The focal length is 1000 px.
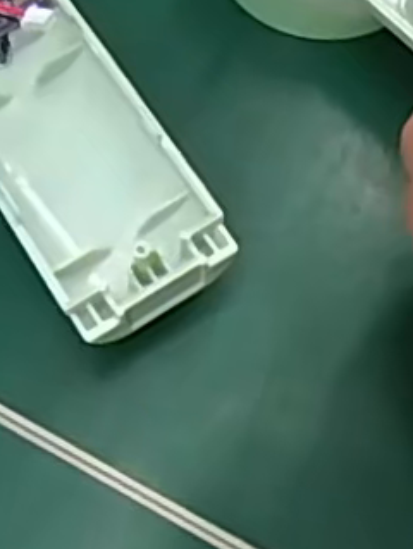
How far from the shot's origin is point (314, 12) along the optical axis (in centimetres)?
26.3

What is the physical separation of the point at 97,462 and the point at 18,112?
8.7cm

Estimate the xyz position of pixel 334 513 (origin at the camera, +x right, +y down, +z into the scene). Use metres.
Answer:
(0.029, 0.054, 0.235)

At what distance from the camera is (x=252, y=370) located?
243mm

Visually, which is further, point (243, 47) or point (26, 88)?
point (243, 47)

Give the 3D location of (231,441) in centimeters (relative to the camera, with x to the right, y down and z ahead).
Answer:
(0.6, 3.8, 23.7)

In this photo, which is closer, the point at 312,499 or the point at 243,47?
the point at 312,499

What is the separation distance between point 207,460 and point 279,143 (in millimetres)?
84

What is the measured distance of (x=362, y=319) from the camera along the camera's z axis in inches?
9.81

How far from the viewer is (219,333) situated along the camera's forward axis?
0.246m

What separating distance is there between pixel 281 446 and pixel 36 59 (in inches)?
4.40

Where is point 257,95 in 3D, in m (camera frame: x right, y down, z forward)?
(0.014, -0.049, 0.271)

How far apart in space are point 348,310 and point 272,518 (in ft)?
0.174

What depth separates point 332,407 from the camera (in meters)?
0.244

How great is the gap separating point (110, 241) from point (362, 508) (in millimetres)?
85

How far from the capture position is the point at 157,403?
0.793 feet

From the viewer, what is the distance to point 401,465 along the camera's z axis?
0.800ft

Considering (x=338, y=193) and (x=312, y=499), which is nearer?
(x=312, y=499)

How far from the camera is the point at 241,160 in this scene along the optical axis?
0.856 ft

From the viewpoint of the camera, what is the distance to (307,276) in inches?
9.81
